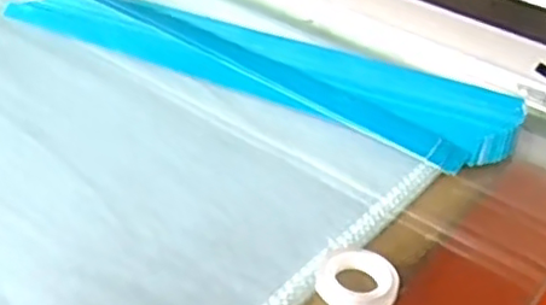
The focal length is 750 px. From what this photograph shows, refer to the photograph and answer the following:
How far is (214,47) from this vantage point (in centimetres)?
59.1

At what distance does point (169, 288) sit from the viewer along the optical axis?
0.392 metres

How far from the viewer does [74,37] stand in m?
0.588

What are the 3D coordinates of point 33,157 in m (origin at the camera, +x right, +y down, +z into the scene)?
(-0.150, 0.003, 0.465)

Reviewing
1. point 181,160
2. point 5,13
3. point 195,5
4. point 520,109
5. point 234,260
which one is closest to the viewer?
point 234,260

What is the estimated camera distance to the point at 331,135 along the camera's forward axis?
20.50 inches

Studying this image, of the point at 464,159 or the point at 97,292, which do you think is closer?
the point at 97,292

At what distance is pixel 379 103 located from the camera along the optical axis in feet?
1.796

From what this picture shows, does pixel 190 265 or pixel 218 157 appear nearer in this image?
pixel 190 265

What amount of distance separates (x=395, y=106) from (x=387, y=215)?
0.114m

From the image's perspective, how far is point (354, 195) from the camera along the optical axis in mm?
470

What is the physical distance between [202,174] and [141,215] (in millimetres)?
54

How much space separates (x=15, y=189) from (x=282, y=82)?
0.701 ft

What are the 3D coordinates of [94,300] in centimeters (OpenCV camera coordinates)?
(-9.1, 7.6, 38.1)

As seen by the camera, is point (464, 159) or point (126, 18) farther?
point (126, 18)

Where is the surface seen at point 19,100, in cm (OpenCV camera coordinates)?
(-17.5, -3.6, 51.3)

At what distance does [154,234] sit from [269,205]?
0.075 meters

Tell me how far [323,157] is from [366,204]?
52 mm

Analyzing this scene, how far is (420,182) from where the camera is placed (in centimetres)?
48.9

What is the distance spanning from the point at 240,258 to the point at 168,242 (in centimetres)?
4.2

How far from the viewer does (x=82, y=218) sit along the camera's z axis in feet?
1.403

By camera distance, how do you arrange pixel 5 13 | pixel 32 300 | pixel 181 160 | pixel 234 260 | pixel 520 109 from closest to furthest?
1. pixel 32 300
2. pixel 234 260
3. pixel 181 160
4. pixel 520 109
5. pixel 5 13

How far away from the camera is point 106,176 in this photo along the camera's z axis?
458 mm
